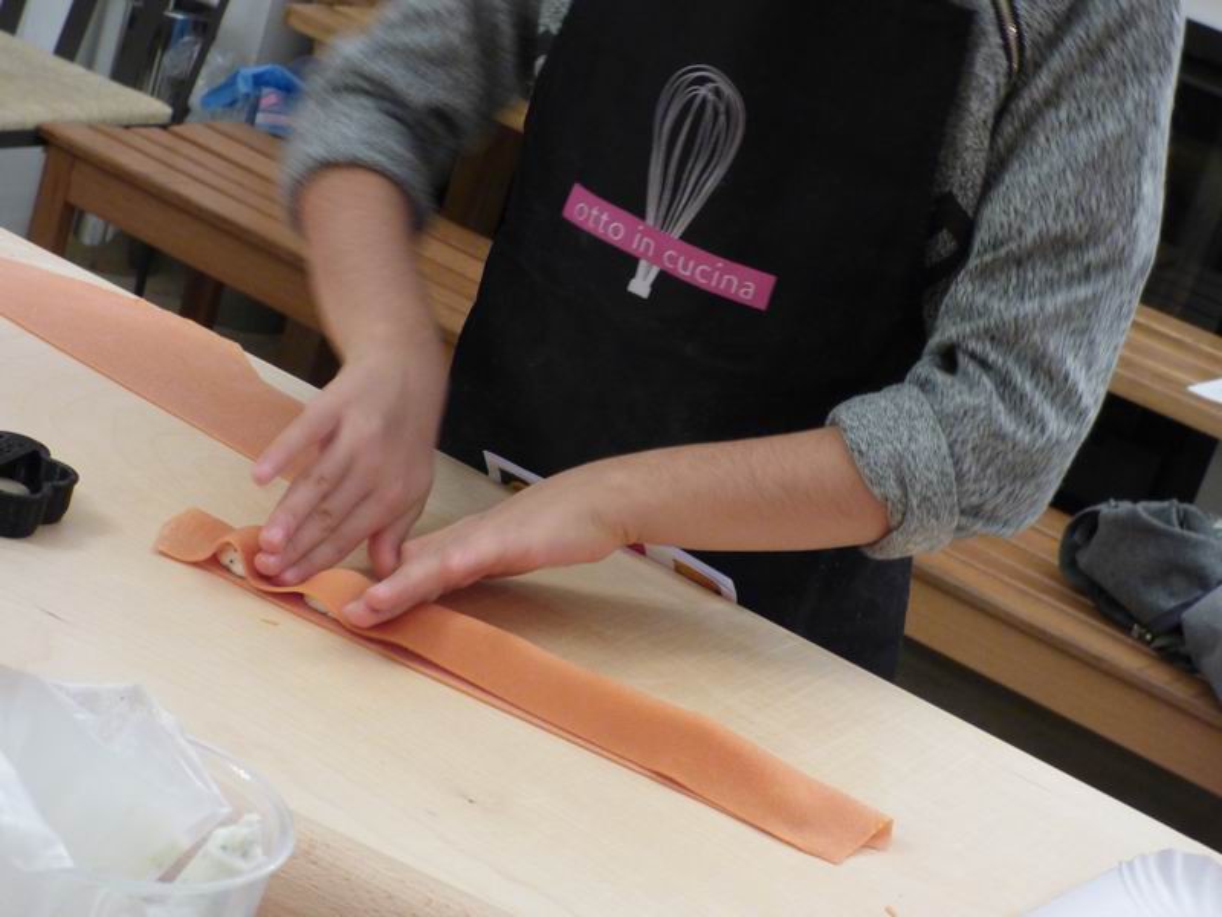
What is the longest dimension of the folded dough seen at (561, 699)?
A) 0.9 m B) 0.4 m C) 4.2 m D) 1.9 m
B
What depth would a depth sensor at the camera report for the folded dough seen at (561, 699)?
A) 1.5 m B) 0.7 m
A
